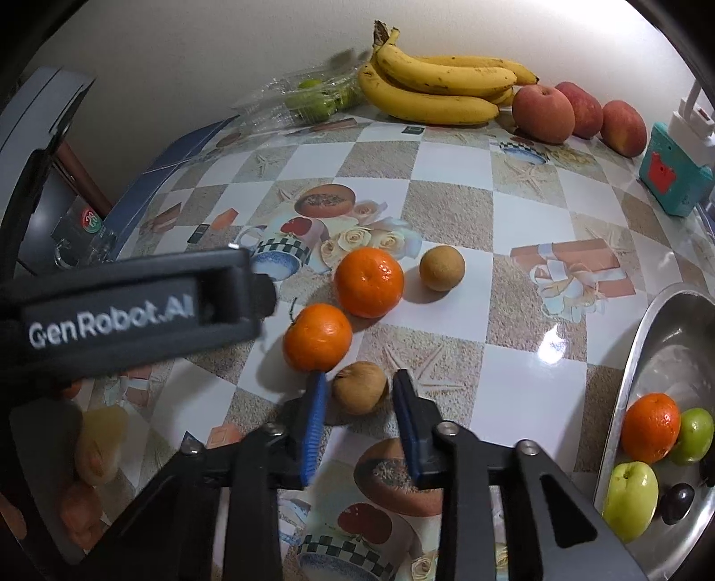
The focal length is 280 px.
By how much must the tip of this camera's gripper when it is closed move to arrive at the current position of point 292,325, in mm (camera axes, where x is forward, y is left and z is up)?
(0, 32, 28)

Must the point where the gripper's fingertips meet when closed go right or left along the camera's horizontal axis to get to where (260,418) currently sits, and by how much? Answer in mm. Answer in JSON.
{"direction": "left", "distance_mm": 55}

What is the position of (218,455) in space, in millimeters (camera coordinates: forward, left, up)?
(67, 42, -45)

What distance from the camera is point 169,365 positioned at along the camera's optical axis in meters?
0.17

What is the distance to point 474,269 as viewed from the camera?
15.4 centimetres

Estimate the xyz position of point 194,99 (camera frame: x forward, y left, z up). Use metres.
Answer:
(0.398, 0.361, 0.463)

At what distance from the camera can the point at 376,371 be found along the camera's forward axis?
0.12 meters

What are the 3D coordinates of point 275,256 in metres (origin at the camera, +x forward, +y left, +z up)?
(0.193, 0.059, 0.037)

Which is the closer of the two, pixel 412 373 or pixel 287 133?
pixel 412 373

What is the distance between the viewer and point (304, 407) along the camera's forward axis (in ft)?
0.30

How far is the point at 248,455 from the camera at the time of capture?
64mm

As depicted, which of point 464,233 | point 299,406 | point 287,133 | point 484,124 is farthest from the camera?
point 287,133

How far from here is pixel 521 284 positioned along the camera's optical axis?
142 mm

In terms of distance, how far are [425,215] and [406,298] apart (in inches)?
2.70

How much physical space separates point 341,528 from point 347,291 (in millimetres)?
122

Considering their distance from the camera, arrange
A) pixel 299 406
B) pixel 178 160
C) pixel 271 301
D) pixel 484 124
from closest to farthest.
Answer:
1. pixel 299 406
2. pixel 271 301
3. pixel 484 124
4. pixel 178 160

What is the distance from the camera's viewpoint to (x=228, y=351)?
0.17 metres

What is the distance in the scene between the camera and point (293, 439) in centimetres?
7.4

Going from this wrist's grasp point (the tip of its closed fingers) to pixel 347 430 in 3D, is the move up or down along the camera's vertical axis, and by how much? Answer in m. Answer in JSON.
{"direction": "down", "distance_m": 0.026}

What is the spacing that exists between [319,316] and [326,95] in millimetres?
299

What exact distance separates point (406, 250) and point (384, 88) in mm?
220

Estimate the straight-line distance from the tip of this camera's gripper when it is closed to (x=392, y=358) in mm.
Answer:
24

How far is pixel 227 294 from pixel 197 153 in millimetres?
491

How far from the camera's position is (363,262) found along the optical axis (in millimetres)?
134

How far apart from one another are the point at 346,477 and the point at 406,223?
0.530 feet

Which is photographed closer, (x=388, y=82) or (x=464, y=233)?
(x=464, y=233)

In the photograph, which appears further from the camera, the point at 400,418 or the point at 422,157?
the point at 422,157
